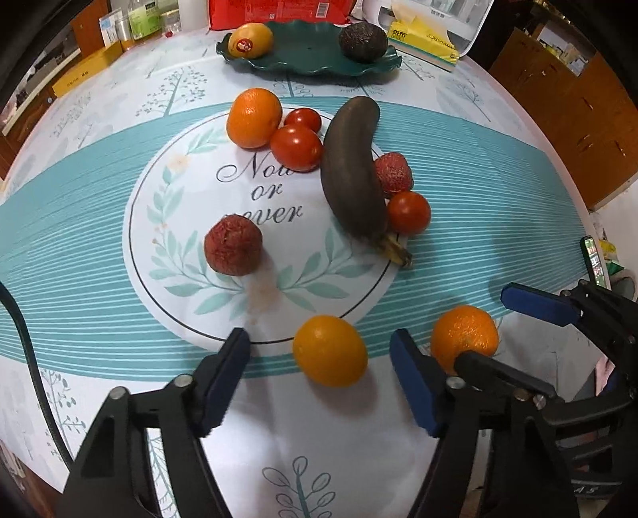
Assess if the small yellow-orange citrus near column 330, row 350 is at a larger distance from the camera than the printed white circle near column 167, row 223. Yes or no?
no
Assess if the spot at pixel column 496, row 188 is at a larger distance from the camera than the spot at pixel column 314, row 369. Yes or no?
yes
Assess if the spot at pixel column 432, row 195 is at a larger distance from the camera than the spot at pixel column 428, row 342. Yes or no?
yes
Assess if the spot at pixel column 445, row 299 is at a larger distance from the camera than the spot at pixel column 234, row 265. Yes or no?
yes
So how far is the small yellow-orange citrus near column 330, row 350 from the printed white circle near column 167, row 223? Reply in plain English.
Just about 127 mm.
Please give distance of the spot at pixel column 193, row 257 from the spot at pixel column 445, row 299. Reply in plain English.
It comes to 158 mm.
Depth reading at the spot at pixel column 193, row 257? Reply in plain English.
Maybe 132 mm.
